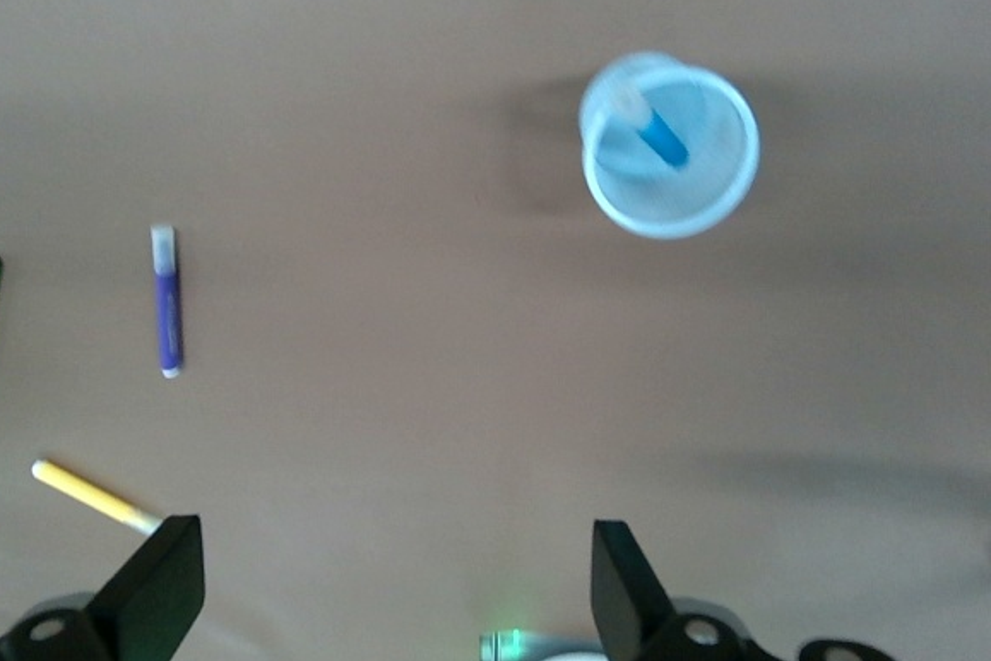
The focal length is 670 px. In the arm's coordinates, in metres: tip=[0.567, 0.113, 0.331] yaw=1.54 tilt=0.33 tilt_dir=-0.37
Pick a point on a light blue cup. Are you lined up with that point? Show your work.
Light blue cup: pixel (707, 187)
Spot straight below the gripper: (478, 184)
Offset right in the picture ~ 0.139 m
Offset up in the picture ~ 0.018 m
Picture right, in the arm's axes = (cos(yaw), sin(yaw)) = (cos(1.54), sin(1.54)) = (0.031, 1.000)
Picture up, in the arm's axes = (-sin(yaw), cos(yaw)) = (-1.000, 0.031)
Move = offset right * picture right + offset up * picture up = 0.139 * (0.031, 1.000) + 0.018 * (-1.000, 0.031) = (-0.014, 0.140) m
Goal = tip + move = (0.567, 0.113) + (-0.014, 0.140) = (0.553, 0.253) m
Distance to move = sqrt((-0.014)**2 + 0.140**2) = 0.141 m
Lined up (within 0.02 m)? 0.141 >= 0.02, so no
